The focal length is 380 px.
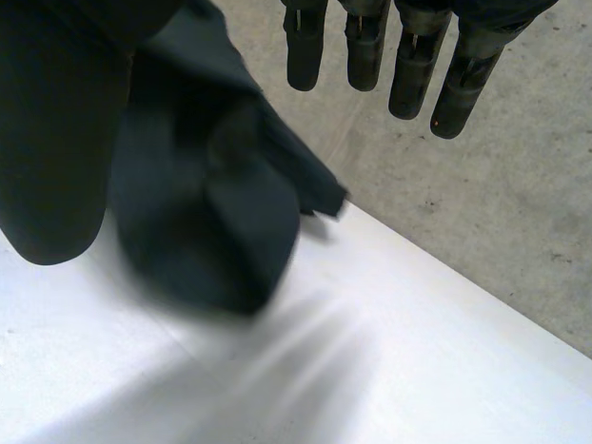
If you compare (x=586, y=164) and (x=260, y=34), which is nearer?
(x=586, y=164)

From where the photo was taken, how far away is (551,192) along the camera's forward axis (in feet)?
1.89

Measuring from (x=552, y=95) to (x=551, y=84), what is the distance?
17 mm

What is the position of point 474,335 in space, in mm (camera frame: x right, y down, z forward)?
(218, 139, 459)

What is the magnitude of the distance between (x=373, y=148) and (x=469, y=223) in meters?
0.21

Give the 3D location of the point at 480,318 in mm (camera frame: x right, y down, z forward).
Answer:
(252, 132, 515)

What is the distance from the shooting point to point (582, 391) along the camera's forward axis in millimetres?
462

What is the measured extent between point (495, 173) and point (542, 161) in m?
0.07

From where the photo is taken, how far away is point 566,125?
55.8 centimetres

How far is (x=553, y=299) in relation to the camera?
590 mm

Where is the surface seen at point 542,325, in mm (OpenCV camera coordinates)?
(394, 166, 601)

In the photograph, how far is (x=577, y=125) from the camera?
55.3cm

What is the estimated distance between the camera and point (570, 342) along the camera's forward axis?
586 mm

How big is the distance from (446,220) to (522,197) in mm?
118

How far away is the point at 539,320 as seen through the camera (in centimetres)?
60.2

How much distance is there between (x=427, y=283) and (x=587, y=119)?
0.34 metres

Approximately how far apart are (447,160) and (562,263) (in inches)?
9.35

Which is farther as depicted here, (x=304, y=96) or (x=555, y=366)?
(x=304, y=96)

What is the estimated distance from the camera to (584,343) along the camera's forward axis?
0.58m

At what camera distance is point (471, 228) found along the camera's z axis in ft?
2.08
